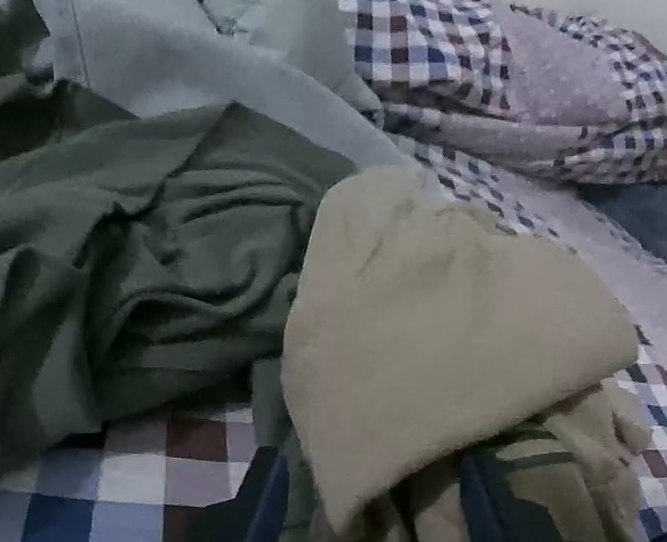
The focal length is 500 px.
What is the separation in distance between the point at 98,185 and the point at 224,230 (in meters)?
0.06

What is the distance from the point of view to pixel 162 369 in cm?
17.5

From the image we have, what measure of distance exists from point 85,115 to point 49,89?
0.03m

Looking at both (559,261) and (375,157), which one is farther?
(375,157)

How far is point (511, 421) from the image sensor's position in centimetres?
11.8

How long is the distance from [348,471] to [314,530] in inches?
1.42

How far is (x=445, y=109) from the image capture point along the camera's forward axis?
2.206 ft

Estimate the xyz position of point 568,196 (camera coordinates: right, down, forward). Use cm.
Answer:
(42.8, -14.7, 84.5)

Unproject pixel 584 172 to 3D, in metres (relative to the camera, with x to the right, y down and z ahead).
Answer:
(0.443, -0.189, 0.808)

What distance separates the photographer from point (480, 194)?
1.995 ft

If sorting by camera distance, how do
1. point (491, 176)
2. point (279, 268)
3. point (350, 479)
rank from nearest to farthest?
point (350, 479) < point (279, 268) < point (491, 176)

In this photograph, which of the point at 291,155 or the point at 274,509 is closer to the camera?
the point at 274,509

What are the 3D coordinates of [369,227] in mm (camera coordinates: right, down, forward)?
(12, -15, 166)

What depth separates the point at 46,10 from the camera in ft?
0.77

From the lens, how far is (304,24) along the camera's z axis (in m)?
0.37

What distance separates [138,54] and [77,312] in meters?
0.19

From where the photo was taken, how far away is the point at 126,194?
210 millimetres

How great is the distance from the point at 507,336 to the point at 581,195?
932mm

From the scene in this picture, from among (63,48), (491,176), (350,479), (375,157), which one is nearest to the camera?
(350,479)

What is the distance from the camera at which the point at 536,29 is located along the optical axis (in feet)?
2.43

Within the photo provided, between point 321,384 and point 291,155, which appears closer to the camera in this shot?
point 321,384

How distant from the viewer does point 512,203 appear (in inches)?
25.00

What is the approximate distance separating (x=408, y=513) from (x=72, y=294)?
0.13 m
